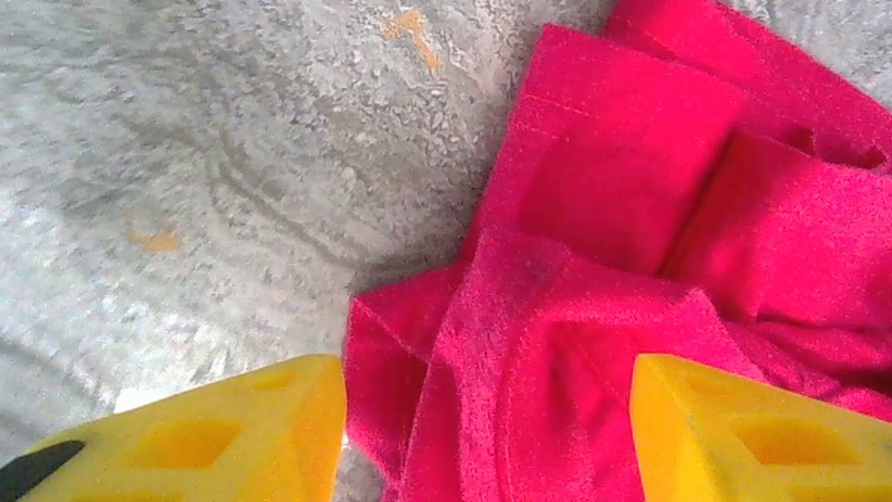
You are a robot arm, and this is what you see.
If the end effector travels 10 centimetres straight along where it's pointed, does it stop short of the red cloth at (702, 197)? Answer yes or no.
No

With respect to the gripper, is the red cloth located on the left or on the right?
Right

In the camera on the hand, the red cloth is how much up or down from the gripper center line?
Up 0.2 centimetres

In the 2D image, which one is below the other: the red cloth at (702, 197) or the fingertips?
The fingertips

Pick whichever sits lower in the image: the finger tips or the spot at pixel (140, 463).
The spot at pixel (140, 463)

